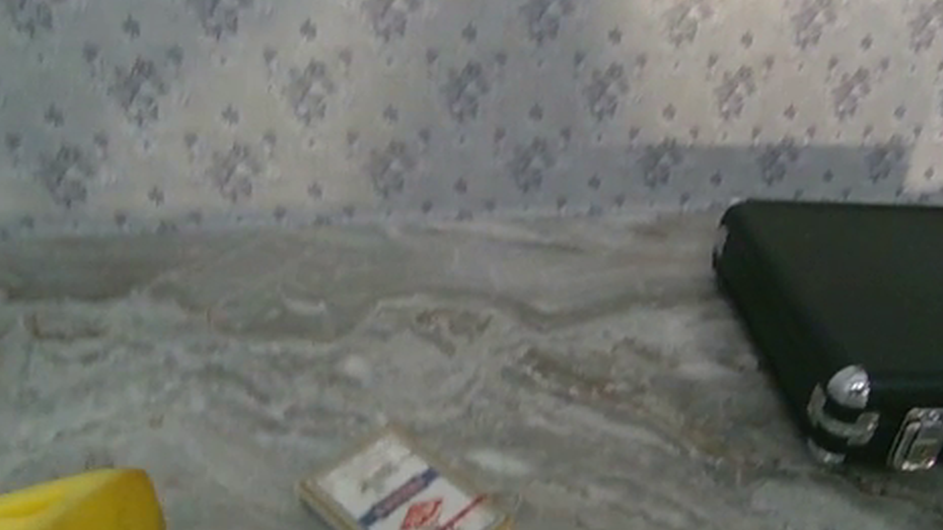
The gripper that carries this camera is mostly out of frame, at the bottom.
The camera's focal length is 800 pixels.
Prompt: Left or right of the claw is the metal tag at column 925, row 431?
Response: right

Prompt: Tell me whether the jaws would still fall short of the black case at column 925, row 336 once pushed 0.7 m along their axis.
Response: no

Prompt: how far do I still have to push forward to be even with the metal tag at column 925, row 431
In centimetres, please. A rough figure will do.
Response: 26

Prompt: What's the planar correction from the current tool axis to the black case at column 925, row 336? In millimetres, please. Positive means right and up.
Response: 211, -187

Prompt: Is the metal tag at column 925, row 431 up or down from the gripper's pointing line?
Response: down

